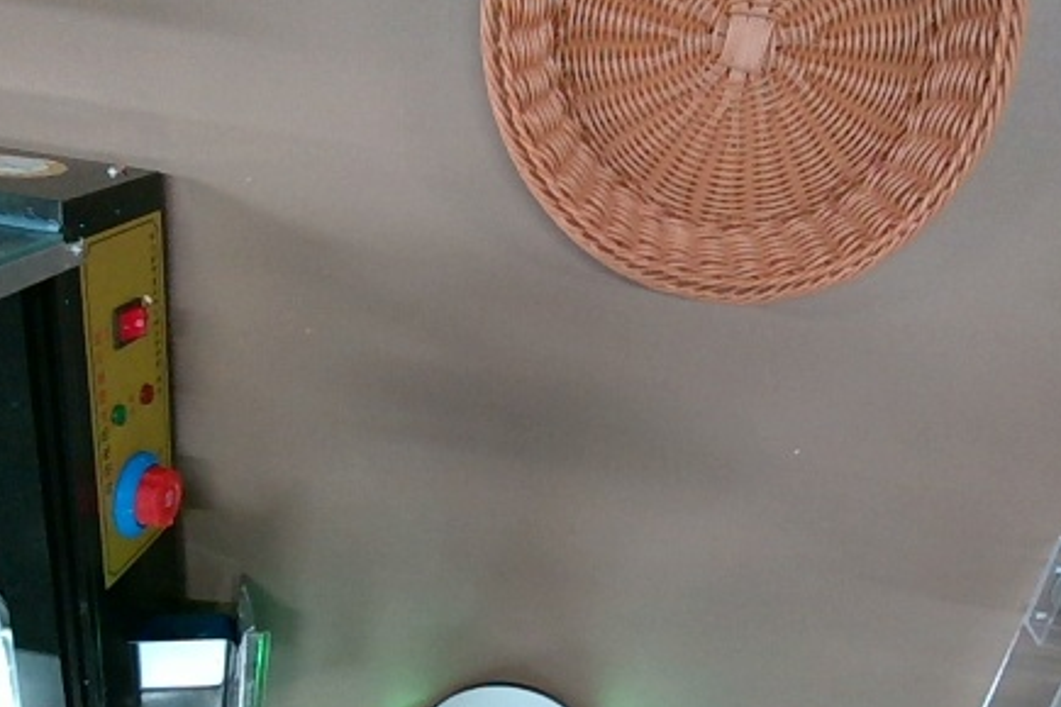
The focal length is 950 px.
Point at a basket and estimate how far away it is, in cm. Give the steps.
Position in the image: (747, 37)
Endpoints: (486, 69), (1013, 69)
Size in the image = 1013 - 486 = 527 px
Physical size: about 28.8 cm
Depth = focal length * physical size / size in the image = 950 * 28.8 / 527 = 51.9 cm
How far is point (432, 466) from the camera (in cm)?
68.9
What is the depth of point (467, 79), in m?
0.579
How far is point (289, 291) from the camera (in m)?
0.640
